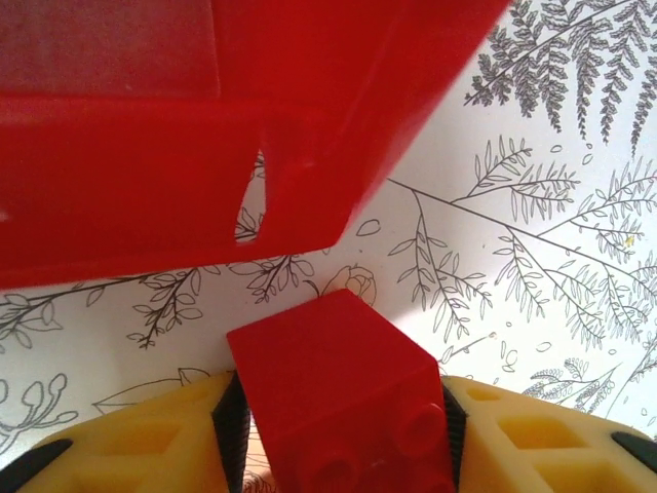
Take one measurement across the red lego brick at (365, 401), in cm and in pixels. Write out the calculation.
True size ~ 3.3 cm
Edges: (262, 437), (439, 376)
Size in pixels = sqrt((439 - 262)**2 + (437 - 376)**2) = 187 px
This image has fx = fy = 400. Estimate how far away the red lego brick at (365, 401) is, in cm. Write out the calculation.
Depth = focal length * true size / size in pixels = 400 * 3.3 / 187 = 7.1 cm
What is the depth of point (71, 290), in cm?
7.7
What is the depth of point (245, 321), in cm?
9.4
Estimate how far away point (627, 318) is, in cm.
16.8
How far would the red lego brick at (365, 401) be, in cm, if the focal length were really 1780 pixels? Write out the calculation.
Depth = focal length * true size / size in pixels = 1780 * 3.3 / 187 = 31.4 cm
